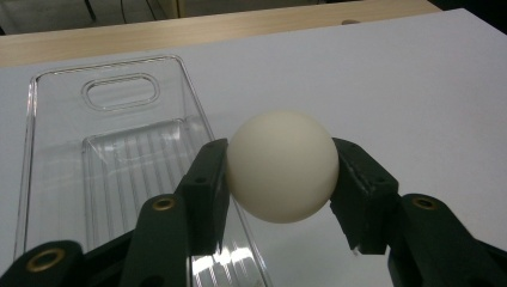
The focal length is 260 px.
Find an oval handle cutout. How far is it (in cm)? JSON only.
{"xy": [129, 91], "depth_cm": 22.1}
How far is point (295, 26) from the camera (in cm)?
43.3
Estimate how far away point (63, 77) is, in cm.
18.3
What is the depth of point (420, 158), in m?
0.27
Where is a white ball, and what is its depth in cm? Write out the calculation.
Location: (282, 153)
Opposite edges: (227, 166), (337, 166)
Size in pixels = 337 - 227 = 110 px
Actual size ≈ 3.3 cm
Distance from the camera = focal length × actual size / size in pixels = 260 × 3.3 / 110 = 7.8 cm
